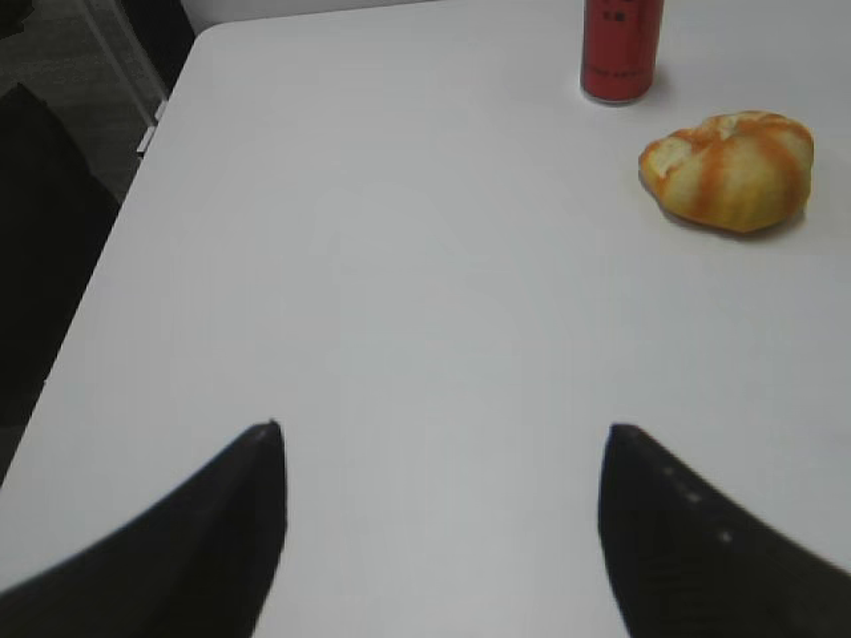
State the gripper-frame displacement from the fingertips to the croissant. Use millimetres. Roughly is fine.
right: 178 / up: 6 / forward: 297
